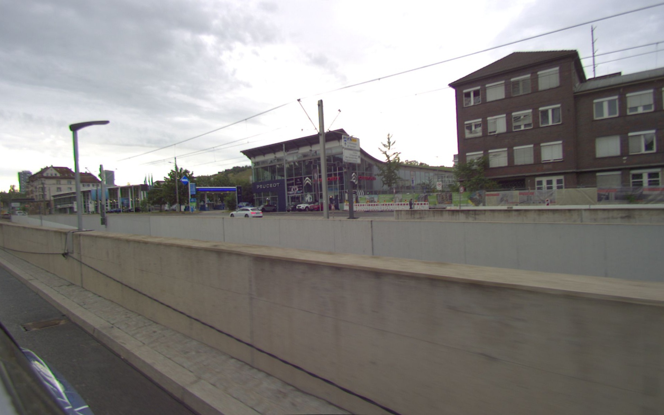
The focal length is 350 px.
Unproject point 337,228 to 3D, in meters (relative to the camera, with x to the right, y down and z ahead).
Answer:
(0.44, 0.88, 14.32)

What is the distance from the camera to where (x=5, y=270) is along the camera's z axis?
29.6ft

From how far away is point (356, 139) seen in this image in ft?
121

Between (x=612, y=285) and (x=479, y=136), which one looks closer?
(x=612, y=285)

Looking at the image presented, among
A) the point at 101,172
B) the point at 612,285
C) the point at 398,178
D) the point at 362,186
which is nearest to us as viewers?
the point at 612,285

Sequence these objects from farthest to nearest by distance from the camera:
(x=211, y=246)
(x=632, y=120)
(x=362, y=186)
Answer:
(x=362, y=186), (x=632, y=120), (x=211, y=246)

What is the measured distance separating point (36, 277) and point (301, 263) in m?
9.89

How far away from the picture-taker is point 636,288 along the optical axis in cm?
829

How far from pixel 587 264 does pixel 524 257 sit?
1.42 metres

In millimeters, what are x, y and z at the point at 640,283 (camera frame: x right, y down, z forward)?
(7499, 1784, 8255)

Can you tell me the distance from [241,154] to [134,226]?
4096 centimetres

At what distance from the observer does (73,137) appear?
6690 mm

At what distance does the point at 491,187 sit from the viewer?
38511 millimetres

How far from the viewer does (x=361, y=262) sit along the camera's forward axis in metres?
13.6

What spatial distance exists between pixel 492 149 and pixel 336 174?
23.5 metres

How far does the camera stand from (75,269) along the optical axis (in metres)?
6.68

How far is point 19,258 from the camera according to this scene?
10293 millimetres

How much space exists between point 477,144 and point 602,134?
1191 centimetres

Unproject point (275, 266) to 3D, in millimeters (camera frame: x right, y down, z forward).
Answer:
(-2541, 2864, 17022)

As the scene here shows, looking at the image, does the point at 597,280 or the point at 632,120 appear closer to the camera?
the point at 597,280

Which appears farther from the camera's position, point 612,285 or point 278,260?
point 278,260

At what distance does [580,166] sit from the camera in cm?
3630

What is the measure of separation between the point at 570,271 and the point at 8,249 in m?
17.5
